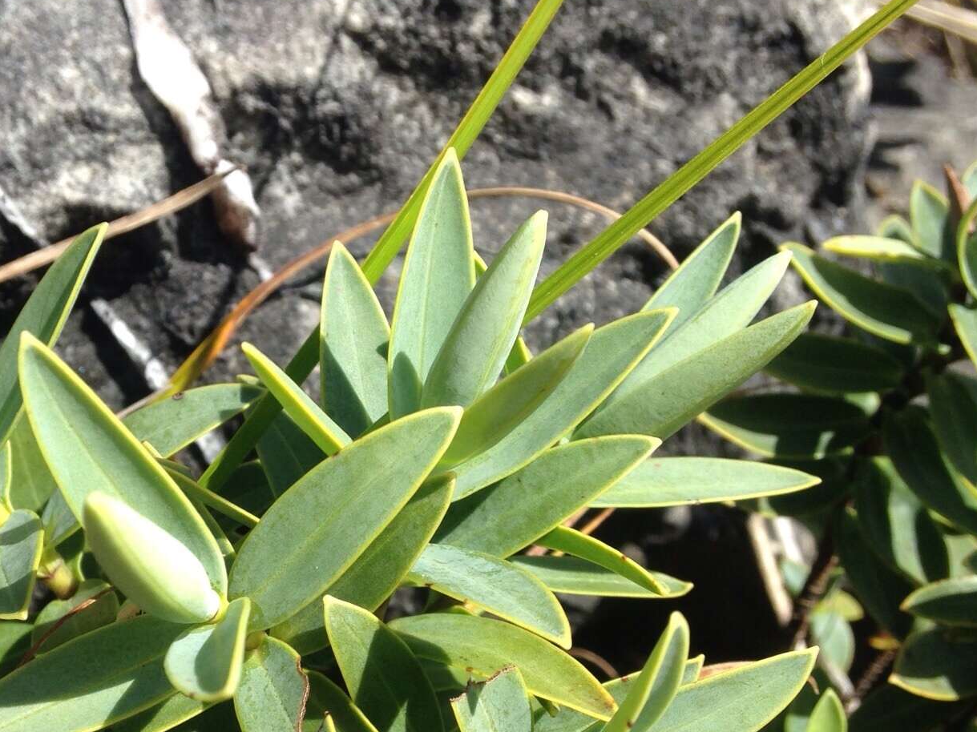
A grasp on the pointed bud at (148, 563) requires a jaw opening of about 0.7 centimeters.
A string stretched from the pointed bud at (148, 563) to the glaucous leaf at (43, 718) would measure 2.5 centimeters.
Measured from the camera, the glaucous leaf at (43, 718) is 16.1 centimeters away.
